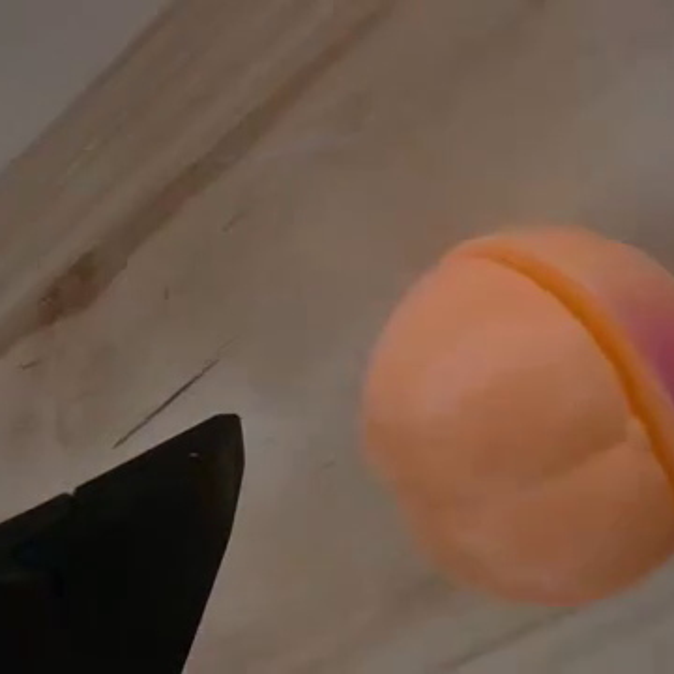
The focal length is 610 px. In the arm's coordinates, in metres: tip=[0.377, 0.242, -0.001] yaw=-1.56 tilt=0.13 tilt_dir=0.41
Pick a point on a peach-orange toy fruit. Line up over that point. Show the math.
Peach-orange toy fruit: at (549, 427)
Going straight down, the gripper lands at: (456, 448)
Gap right in the image ≈ 0.011 m
Gap up in the image ≈ 0.015 m
Image right, in the arm's axes = (cos(yaw), sin(yaw)) = (cos(-1.56), sin(-1.56)) = (0.011, -1.000)
Image up, in the arm's axes = (-sin(yaw), cos(yaw)) = (1.000, 0.011)
Move = gap right × image right + gap up × image up = 0.011 × (0.011, -1.000) + 0.015 × (1.000, 0.011) = (0.015, -0.011) m
New position = tip + move = (0.377, 0.242) + (0.015, -0.011) = (0.392, 0.231) m
Distance to move = √(0.015² + (-0.011)²) = 0.019 m
Lined up to begin with (within 0.02 m)? 0.019 < 0.02, so yes
